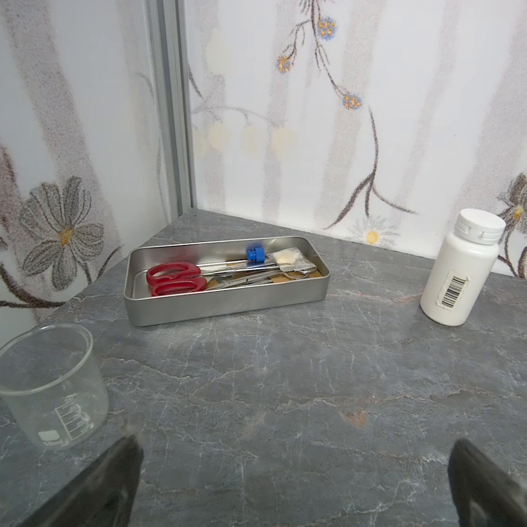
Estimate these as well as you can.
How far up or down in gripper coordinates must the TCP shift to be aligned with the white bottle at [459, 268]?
Down: 4.4 centimeters
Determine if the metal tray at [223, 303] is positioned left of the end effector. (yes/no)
Yes
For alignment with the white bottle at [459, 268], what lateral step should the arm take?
Right: 16.5 centimeters
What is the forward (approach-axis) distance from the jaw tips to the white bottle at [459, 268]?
20.9 centimeters
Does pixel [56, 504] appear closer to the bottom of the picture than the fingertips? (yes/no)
Yes
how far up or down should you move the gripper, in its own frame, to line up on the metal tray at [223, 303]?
Down: 6.8 centimeters
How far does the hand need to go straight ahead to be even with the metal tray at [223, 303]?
19.0 centimeters
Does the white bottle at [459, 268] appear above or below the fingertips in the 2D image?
Above
